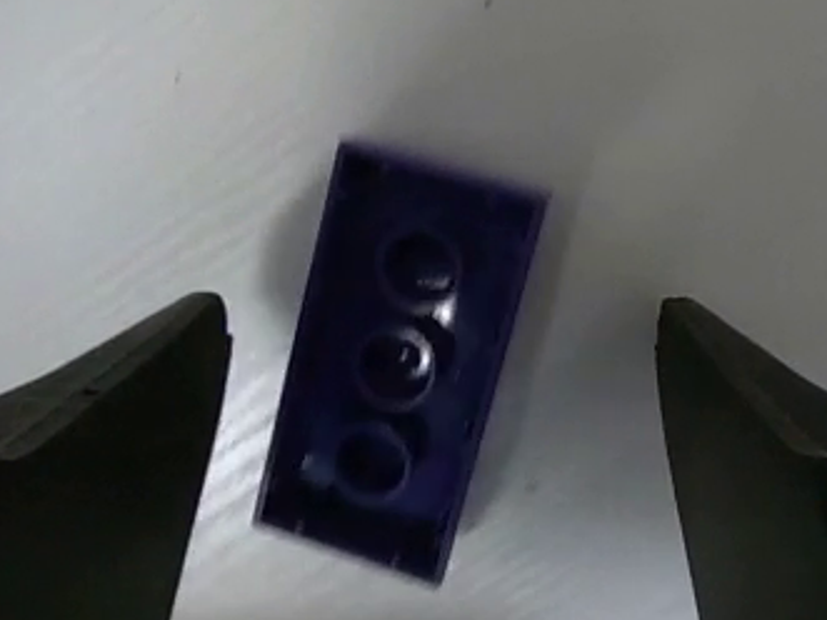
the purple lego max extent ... 6.3 cm
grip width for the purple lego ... 3.2 cm
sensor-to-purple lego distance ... 14.8 cm
